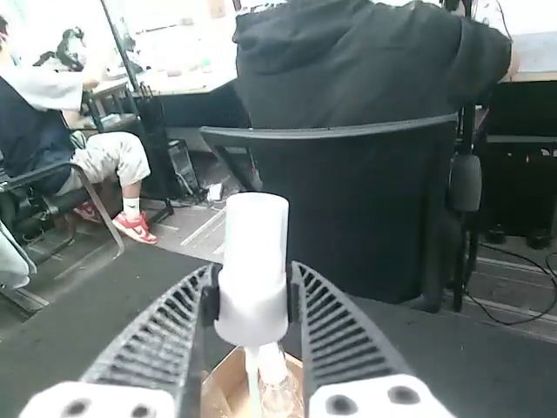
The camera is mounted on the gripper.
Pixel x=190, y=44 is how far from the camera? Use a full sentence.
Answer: Seen from the camera, pixel x=190, y=44 lies at a depth of 7.1 feet.
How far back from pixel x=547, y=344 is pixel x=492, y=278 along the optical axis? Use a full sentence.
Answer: Along the optical axis, pixel x=492, y=278 is offset behind pixel x=547, y=344 by 3.1 feet.
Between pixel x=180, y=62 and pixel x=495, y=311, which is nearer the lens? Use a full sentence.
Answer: In this photo, of pixel x=495, y=311 and pixel x=180, y=62, the one closer to the camera is pixel x=495, y=311.
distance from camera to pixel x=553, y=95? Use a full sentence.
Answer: The depth of pixel x=553, y=95 is 4.0 feet.
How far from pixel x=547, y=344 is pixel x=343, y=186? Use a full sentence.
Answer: Between pixel x=343, y=186 and pixel x=547, y=344, the distance is 1.1 feet.
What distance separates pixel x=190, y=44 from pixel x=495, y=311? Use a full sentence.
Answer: The distance separating pixel x=190, y=44 and pixel x=495, y=311 is roughly 6.3 feet.
